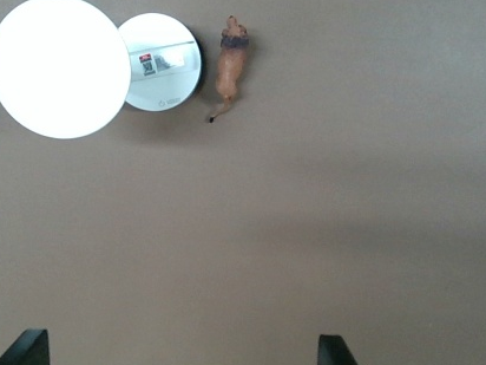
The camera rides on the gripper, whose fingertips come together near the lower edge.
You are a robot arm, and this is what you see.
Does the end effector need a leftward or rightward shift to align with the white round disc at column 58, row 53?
left

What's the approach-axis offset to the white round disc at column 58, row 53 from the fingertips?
0.23 m

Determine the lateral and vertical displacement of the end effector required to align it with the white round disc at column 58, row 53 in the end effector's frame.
0.12 m to the left / 0.15 m up

